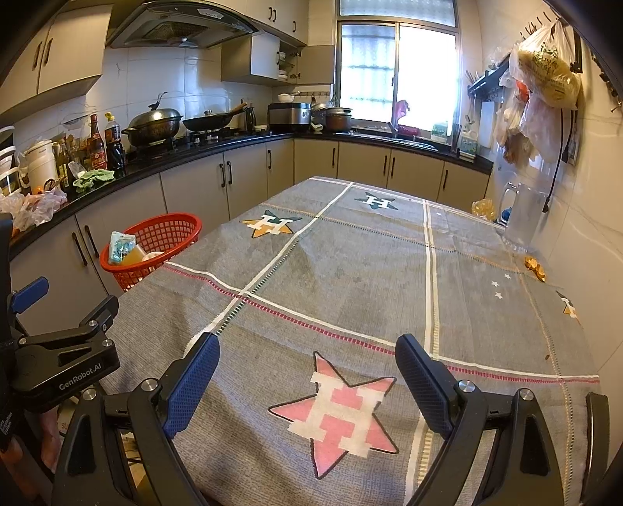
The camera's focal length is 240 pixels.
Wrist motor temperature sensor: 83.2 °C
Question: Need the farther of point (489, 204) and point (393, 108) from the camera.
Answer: point (393, 108)

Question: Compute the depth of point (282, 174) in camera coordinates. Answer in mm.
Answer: 1624

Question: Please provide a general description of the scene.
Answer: The photo shows a kitchen with light-coloured cabinets, a dark countertop and a window at the back. A table covered with a patterned cloth fills much of the foreground, while cookware and bottles stand along the counter. Plastic bags hang on the wall to the right.

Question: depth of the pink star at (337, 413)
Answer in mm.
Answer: 157

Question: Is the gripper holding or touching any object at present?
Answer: No, the visible gripper jaws are open and there is nothing between them.

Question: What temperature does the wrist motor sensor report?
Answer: The wrist motor sensor reports a temperature of 83.2 °C.

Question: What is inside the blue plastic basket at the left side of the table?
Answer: The basket is red rather than blue, and it contains a few items, including a light blue and white packet.

